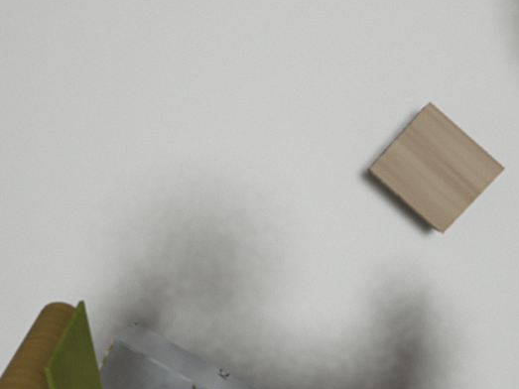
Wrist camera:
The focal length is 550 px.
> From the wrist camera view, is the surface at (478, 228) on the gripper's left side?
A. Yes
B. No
B
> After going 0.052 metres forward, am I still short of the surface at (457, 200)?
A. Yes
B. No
A
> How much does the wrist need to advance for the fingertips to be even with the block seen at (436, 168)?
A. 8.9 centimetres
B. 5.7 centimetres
A
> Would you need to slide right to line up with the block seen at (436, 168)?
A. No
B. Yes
B
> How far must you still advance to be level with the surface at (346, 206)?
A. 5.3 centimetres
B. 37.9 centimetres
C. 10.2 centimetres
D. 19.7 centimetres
C
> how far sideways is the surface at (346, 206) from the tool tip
right 2.0 centimetres
